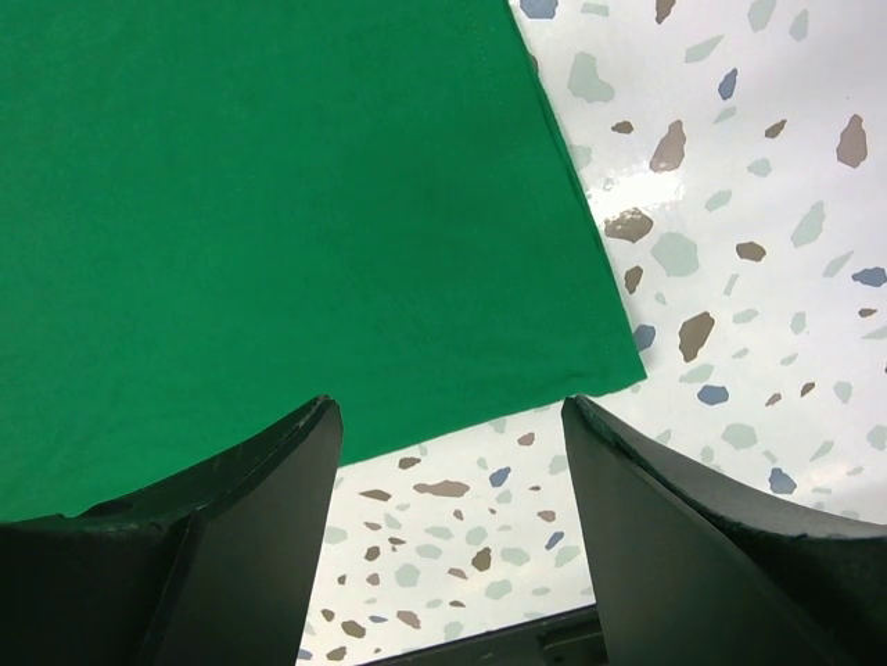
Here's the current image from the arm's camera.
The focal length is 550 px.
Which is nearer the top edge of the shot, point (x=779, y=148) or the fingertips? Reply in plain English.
Point (x=779, y=148) is closer to the top edge than the fingertips.

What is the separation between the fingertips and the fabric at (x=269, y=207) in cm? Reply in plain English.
About 14.8 cm from the fabric.

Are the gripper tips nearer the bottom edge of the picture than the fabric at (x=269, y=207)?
Yes.

